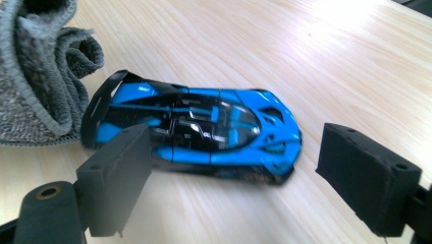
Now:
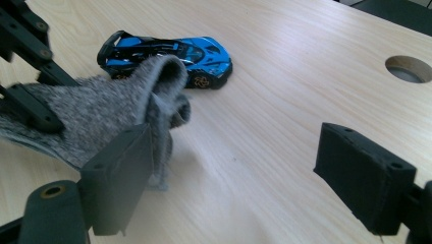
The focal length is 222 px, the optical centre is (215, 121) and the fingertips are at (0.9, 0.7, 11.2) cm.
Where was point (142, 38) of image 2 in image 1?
[157, 84]
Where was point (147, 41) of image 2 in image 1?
[165, 93]
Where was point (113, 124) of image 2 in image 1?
out of view
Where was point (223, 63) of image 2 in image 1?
[293, 143]
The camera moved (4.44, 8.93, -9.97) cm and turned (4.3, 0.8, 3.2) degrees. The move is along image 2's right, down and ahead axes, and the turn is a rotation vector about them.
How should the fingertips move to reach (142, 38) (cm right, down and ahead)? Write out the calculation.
In image 1: (157, 84)
Lens distortion: small
Corrected for the turn = (157, 84) rotated by (-4.3, -0.8, -3.2) degrees = (153, 104)
Shift in y = 104 - 38 = 66 px
Pixels from centre = 104 - 121 = -17 px
Depth = (focal length × move down - pixels from centre × move ahead) / shift = (222 × 8.93 - (-17) × (-9.97)) / 66 = (1982.46 - 169.49) / 66 = 1812.97 / 66 = 27.5 cm
Right of the camera ≈ -9.1 cm
Down from the camera ≈ -10.4 cm
From the fingertips = (right, down, depth) - fingertips = (-9.1, -10.4, 27.5) - (0.9, 0.7, 11.2) = (-10.0, -11.1, 16.3) cm
Would the fingertips close on that exact spot? no
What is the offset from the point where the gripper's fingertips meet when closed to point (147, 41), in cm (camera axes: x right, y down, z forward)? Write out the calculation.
In image 1: (165, 93)
Lens distortion: small
Corrected for the turn = (165, 93) rotated by (-4.3, -0.8, -3.2) degrees = (161, 113)
Shift in y = 113 - 41 = 72 px
Pixels from centre = 113 - 121 = -8 px
Depth = (focal length × move down - pixels from centre × move ahead) / shift = (222 × 8.93 - (-8) × (-9.97)) / 72 = (1982.46 - 79.76) / 72 = 1902.7 / 72 = 26.4 cm
Right of the camera = (x - centre x) × depth / focal length = (147 - 215) × 26.4 / 222 = -8.1 cm
Down from the camera = (y - centre y) × depth / focal length = (41 - 121) × 26.4 / 222 = -9.5 cm
From the fingertips = (right, down, depth) - fingertips = (-8.1, -9.5, 26.4) - (0.9, 0.7, 11.2) = (-9.0, -10.2, 15.2) cm
Would the fingertips close on that exact spot? no
